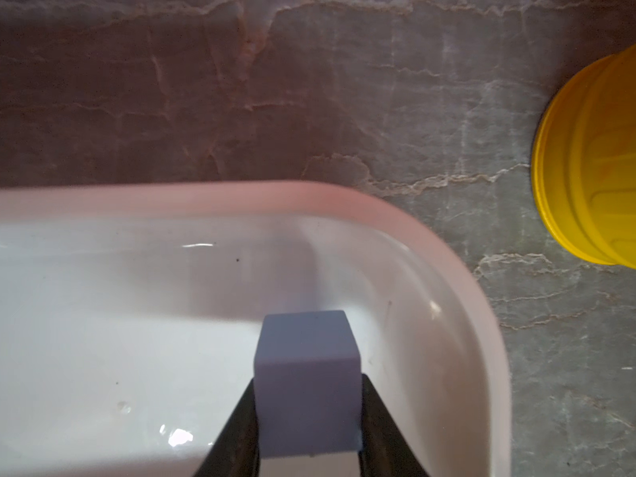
Check whether the distance from the camera to the spot at x=400, y=59 is below 20 cm. Format: JSON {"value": true}
If you stretched a string from the spot at x=564, y=71 straight to the spot at x=248, y=145, how long would it be, in cm? Format: JSON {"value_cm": 14.6}
Where along the depth axis is the spot at x=224, y=165, counting from the camera, in cm? Format: JSON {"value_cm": 11.1}
I want to know how far the spot at x=216, y=160 is from the spot at x=326, y=134. Answer in cm. Format: JSON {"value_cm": 4.7}
